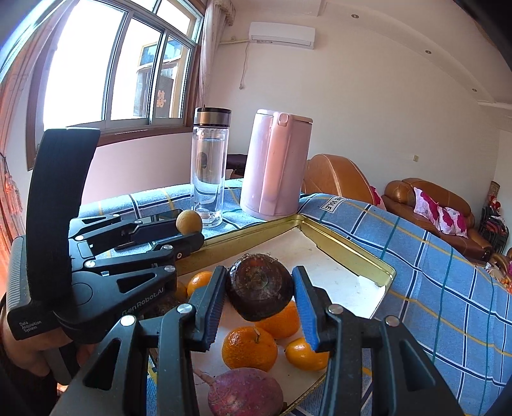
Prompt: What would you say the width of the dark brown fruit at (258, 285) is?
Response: approx. 38 mm

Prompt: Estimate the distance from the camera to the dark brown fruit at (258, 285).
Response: approx. 107 mm

